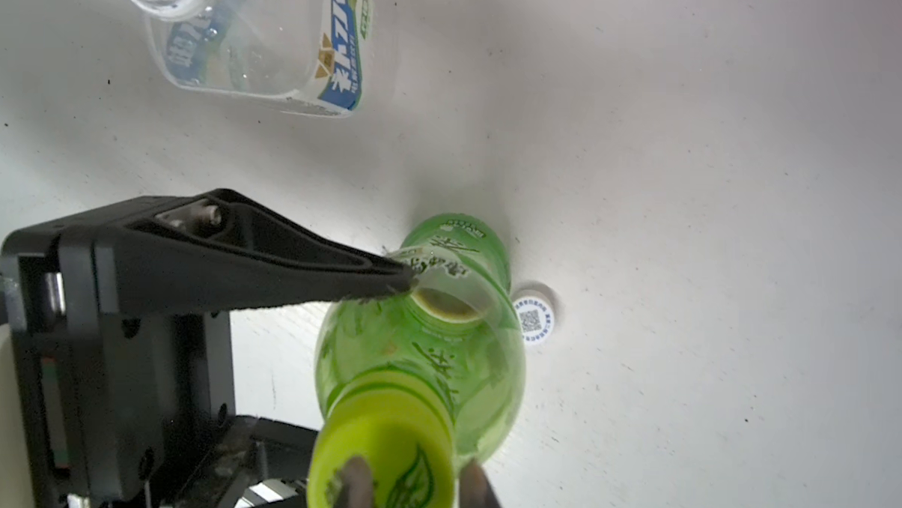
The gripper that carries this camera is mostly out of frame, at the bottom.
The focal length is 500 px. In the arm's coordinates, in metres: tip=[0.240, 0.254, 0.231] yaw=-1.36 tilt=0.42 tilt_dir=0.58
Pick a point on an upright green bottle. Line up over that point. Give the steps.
Upright green bottle: at (486, 374)
Where the gripper would land: (411, 493)
Gap right in the picture ~ 0.013 m
Gap up in the picture ~ 0.002 m
Picture right, in the arm's axes = (cos(yaw), sin(yaw)) = (cos(-1.36), sin(-1.36)) = (0.209, -0.978)
Picture up, in the arm's axes = (-sin(yaw), cos(yaw)) = (0.978, 0.209)
Move = gap right * picture right + gap up * picture up = 0.013 * (0.209, -0.978) + 0.002 * (0.978, 0.209) = (0.005, -0.012) m
Goal = tip + move = (0.240, 0.254) + (0.005, -0.012) = (0.245, 0.242) m
Length of the move = sqrt(0.005**2 + (-0.012)**2) = 0.013 m
Already lined up (within 0.02 m)? 0.013 < 0.02, so yes
